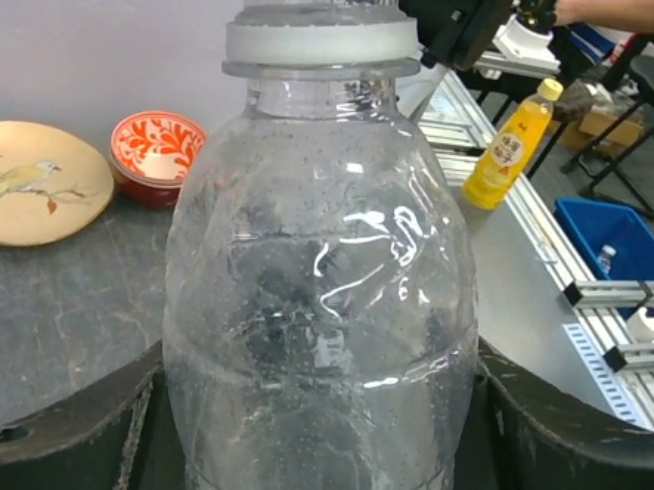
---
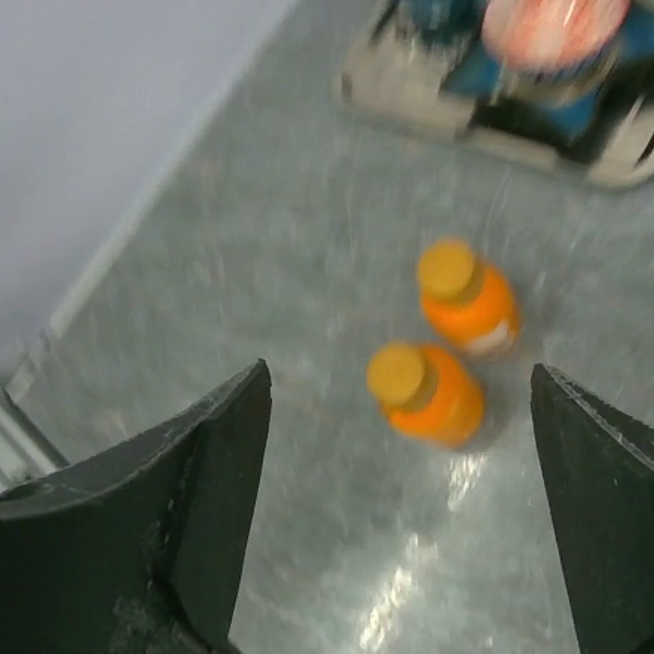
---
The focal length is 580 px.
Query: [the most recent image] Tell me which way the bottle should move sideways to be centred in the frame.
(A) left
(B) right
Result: A
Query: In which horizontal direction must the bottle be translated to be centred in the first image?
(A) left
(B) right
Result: A
